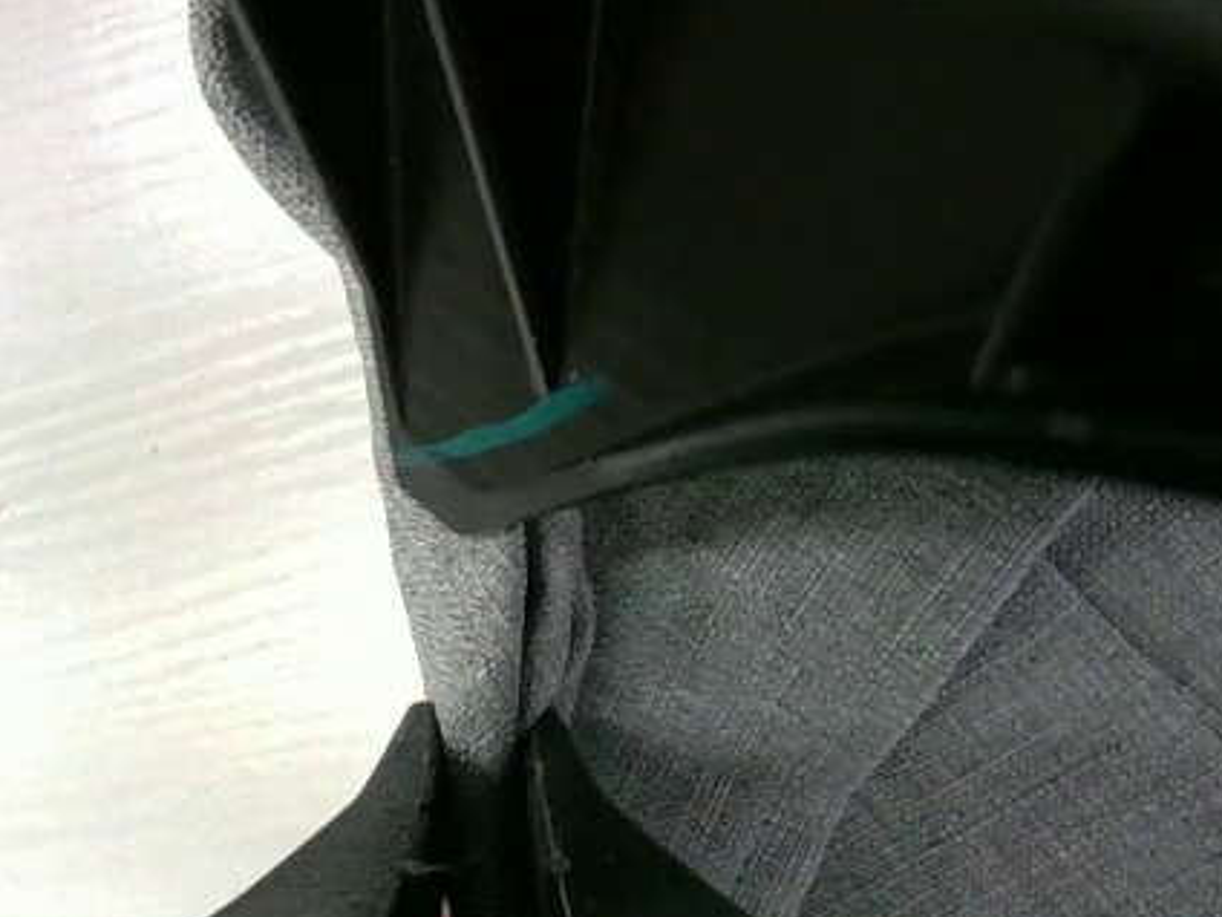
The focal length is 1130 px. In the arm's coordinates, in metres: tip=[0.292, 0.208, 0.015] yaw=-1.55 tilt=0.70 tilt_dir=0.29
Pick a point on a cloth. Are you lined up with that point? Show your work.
Cloth: pixel (912, 699)
Spot straight below the gripper: (484, 751)
Offset right in the picture ≈ 0.054 m
Offset up in the picture ≈ 0.009 m
Picture right, in the arm's axes = (cos(yaw), sin(yaw)) = (cos(-1.55), sin(-1.55)) = (0.021, -1.000)
Picture up, in the arm's axes = (-sin(yaw), cos(yaw)) = (1.000, 0.021)
Move = offset right · picture right + offset up · picture up = 0.054 · (0.021, -1.000) + 0.009 · (1.000, 0.021) = (0.010, -0.054) m
Goal = tip + move = (0.292, 0.208) + (0.010, -0.054) = (0.302, 0.154) m
Length of the move = √(0.010² + (-0.054)²) = 0.055 m
Lined up (within 0.02 m)? 0.055 ≥ 0.02, so no
